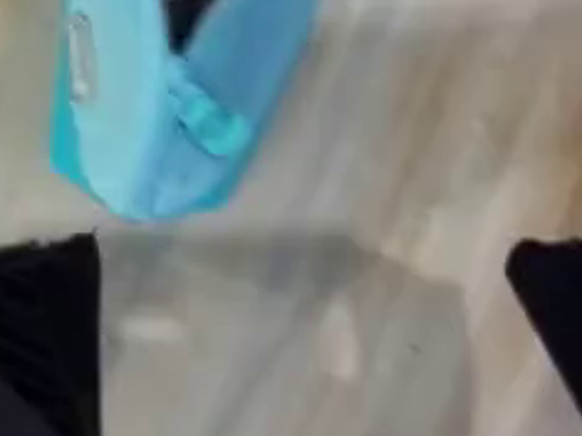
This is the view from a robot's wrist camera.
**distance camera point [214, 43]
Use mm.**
297 millimeters

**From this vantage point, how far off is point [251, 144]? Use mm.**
377 millimeters

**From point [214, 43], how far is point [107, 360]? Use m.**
0.147 meters

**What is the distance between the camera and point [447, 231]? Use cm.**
40.5 centimeters

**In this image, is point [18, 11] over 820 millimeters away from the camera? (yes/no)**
no

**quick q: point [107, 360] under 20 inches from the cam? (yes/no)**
yes

